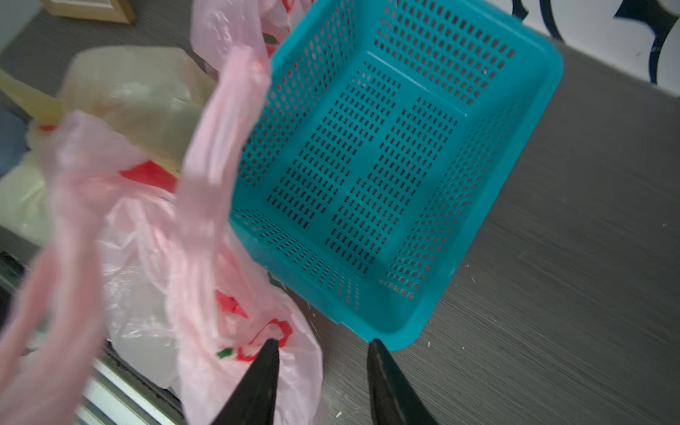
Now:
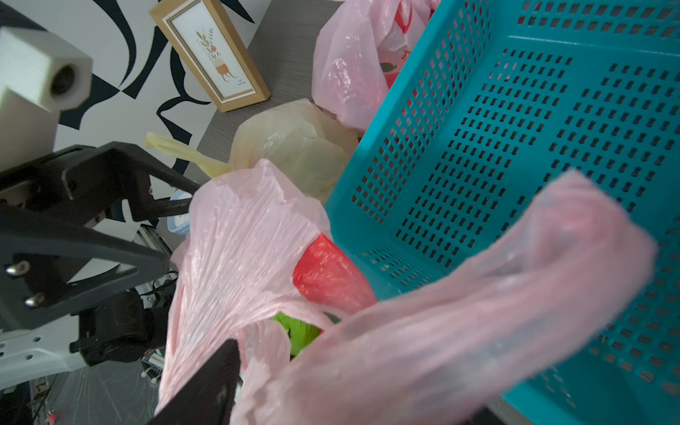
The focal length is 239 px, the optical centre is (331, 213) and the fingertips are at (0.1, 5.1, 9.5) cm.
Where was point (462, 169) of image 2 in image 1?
[324, 150]
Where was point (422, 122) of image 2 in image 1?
[295, 101]
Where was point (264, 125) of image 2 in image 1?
[119, 67]
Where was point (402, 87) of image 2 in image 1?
[280, 61]
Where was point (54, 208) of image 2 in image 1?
out of view
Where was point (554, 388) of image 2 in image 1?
[351, 301]
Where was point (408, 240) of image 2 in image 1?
[276, 204]
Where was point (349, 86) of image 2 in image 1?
[230, 44]
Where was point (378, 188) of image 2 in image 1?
[251, 153]
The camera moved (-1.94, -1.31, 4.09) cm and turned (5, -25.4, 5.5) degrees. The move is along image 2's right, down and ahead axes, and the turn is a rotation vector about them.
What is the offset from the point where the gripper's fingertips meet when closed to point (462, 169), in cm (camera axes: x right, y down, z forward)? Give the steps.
In image 1: (324, 150)
Lens distortion: small
Without the rotation = (324, 150) rotated by (-5, 25.4, -5.5) degrees = (429, 163)
Parallax in x = 429 - 462 = -33 px
Pixels from centre = 429 - 331 = 98 px
Depth = (focal length * move right - pixels from centre * move ahead) / parallax = (239 * (-1.94) - 98 * 4.09) / (-33) = (-463.66 - 400.82) / (-33) = -864.48 / (-33) = 26.2 cm
Right of the camera: about 14.5 cm
Down from the camera: about -4.5 cm
Offset = (right, down, depth) - fingertips = (14.5, -4.5, 26.2) - (0.1, 5.1, 9.5) = (14.4, -9.6, 16.7) cm
Is that point where the fingertips would close? no
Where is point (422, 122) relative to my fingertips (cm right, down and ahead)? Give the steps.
In image 1: (295, 101)
Lens distortion: small
Without the rotation = (295, 101) rotated by (-5, 25.4, -5.5) degrees = (393, 122)
Parallax in x = 393 - 422 = -29 px
Pixels from centre = 393 - 331 = 62 px
Depth = (focal length * move right - pixels from centre * move ahead) / parallax = (239 * (-1.94) - 62 * 4.09) / (-29) = (-463.66 - 253.58) / (-29) = -717.24 / (-29) = 24.7 cm
Right of the camera: about 9.5 cm
Down from the camera: about -8.9 cm
Offset = (right, down, depth) - fingertips = (9.5, -8.9, 24.7) - (0.1, 5.1, 9.5) = (9.4, -14.0, 15.2) cm
Is that point where the fingertips would close? no
